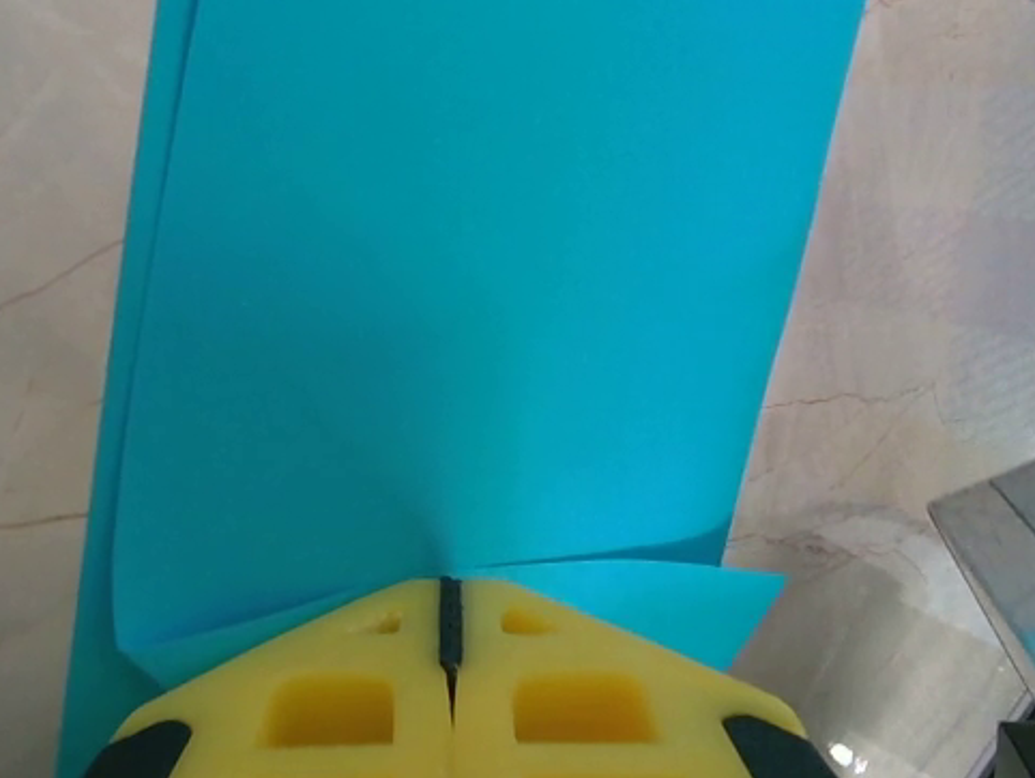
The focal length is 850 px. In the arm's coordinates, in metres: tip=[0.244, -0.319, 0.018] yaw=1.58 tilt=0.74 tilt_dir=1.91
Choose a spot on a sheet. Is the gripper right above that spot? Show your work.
Sheet: pixel (479, 198)
Going straight down, the gripper lands at: (436, 616)
Offset right in the image ≈ 0.005 m
Offset up in the image ≈ 0.047 m
Image right, in the arm's axes = (cos(yaw), sin(yaw)) = (cos(1.58), sin(1.58)) = (-0.009, 1.000)
Image up, in the arm's axes = (-sin(yaw), cos(yaw)) = (-1.000, -0.009)
Move = offset right × image right + offset up × image up = 0.005 × (-0.009, 1.000) + 0.047 × (-1.000, -0.009) = (-0.047, 0.005) m
Goal = tip + move = (0.244, -0.319) + (-0.047, 0.005) = (0.197, -0.314) m
Distance to move = √((-0.047)² + 0.005²) = 0.047 m
Lined up (within 0.02 m)? 0.047 ≥ 0.02, so no
